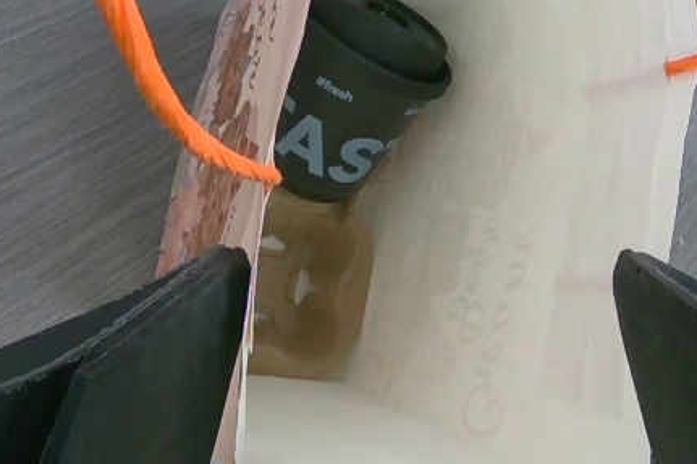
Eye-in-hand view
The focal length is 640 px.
The gripper's remaining advance to be level with the pulp tray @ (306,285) is 122 mm.
In the gripper's forward direction, the gap from the tips to the lidded takeout coffee measures 142 mm.
